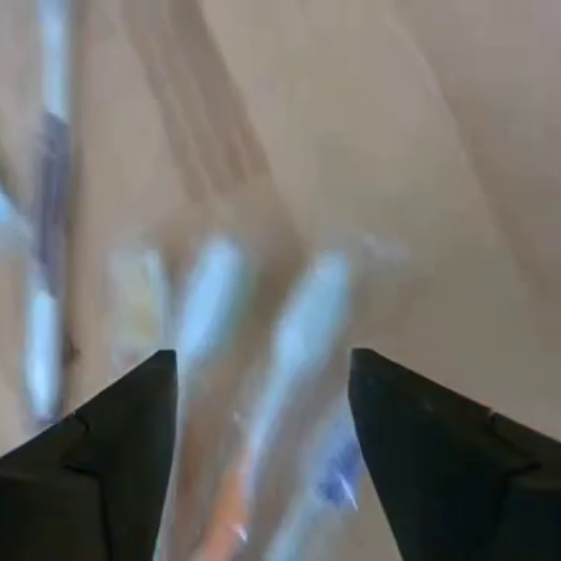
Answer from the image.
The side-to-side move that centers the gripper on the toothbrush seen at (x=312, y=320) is 1.5 cm to the right.
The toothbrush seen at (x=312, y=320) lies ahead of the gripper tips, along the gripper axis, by 2.3 cm.
